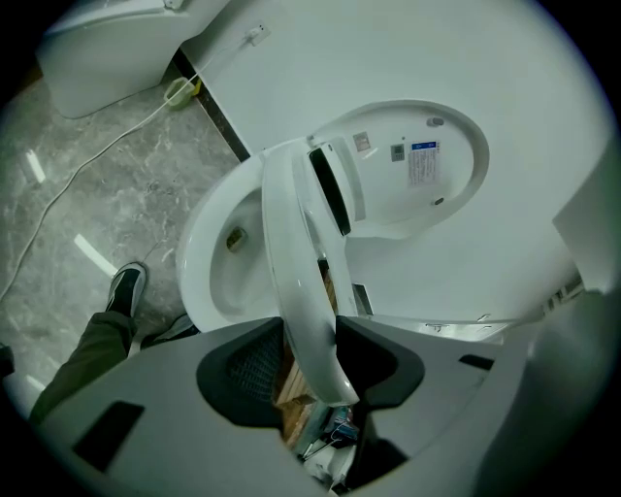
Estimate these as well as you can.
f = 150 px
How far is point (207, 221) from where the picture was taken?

24cm

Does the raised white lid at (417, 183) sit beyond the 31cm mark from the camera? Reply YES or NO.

YES

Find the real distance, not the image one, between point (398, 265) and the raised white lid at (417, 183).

63cm

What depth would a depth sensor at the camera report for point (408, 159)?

35cm

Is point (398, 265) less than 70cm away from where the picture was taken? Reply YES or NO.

NO

